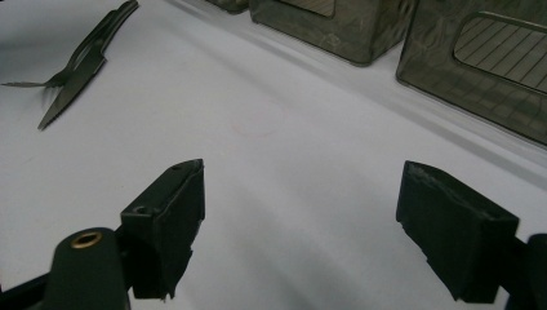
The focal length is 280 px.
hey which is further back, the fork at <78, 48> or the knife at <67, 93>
fork
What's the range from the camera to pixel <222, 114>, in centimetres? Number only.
21.0
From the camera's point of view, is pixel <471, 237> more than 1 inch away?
yes
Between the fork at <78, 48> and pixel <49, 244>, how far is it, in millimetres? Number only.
224
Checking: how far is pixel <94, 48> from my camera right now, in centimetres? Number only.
28.7
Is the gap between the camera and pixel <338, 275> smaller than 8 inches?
yes
